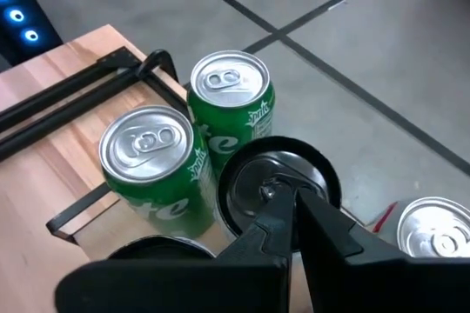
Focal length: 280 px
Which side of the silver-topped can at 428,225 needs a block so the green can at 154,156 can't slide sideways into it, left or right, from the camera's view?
left
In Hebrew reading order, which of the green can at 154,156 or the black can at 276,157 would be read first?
the black can
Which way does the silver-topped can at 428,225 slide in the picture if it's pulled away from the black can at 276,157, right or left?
right
